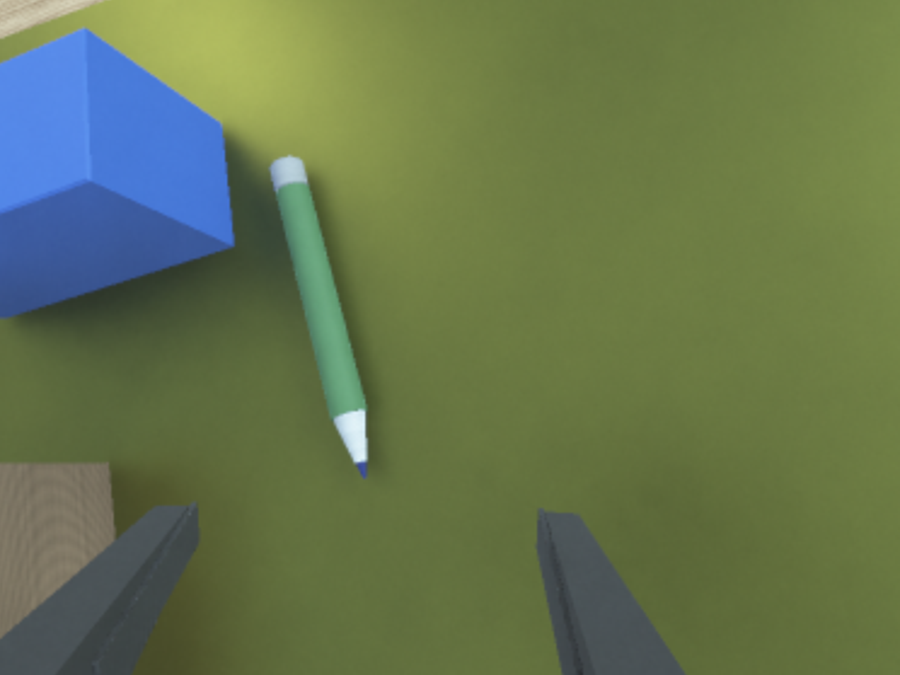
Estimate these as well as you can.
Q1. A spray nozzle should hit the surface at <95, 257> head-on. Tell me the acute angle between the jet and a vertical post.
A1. 90 degrees

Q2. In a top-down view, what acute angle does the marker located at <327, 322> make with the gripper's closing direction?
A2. 71 degrees

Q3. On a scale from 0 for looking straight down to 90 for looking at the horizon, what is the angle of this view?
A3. 20 degrees

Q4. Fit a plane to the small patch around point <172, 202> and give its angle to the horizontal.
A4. 90 degrees

